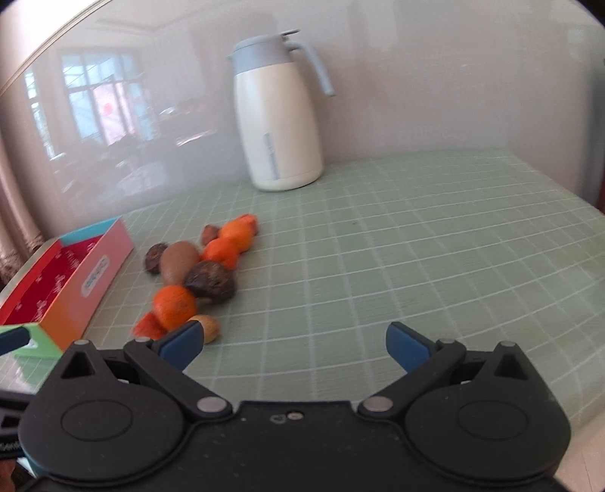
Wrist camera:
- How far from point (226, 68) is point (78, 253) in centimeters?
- 45.0 centimetres.
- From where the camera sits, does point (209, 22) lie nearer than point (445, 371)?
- No.
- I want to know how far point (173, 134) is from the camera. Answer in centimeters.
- 52.2 centimetres.
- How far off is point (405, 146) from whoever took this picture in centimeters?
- 53.5 centimetres.
